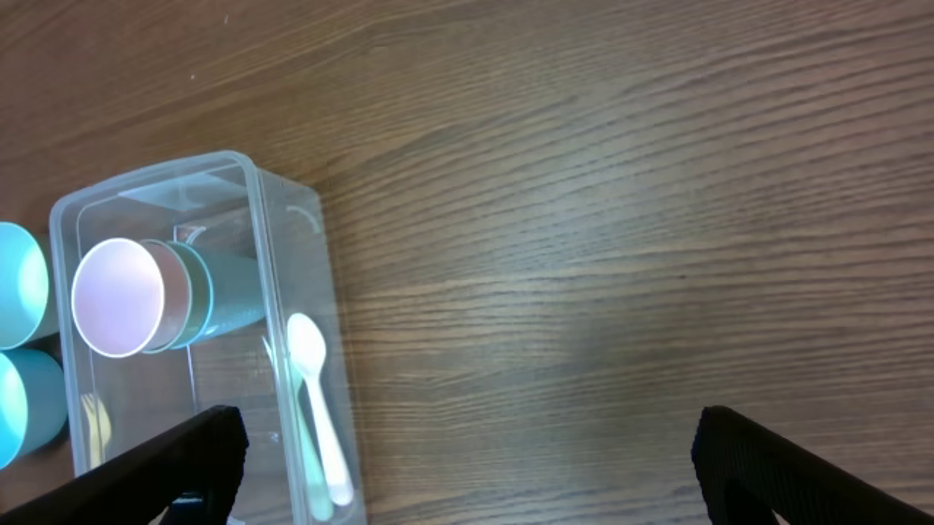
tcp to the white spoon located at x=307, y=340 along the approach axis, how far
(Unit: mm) 264 millimetres
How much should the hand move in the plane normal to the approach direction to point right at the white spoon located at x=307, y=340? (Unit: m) 0.134 metres to the left, 0.157 metres down
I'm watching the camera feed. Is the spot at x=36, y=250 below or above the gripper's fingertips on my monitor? above
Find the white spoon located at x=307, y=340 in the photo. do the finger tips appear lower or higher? lower
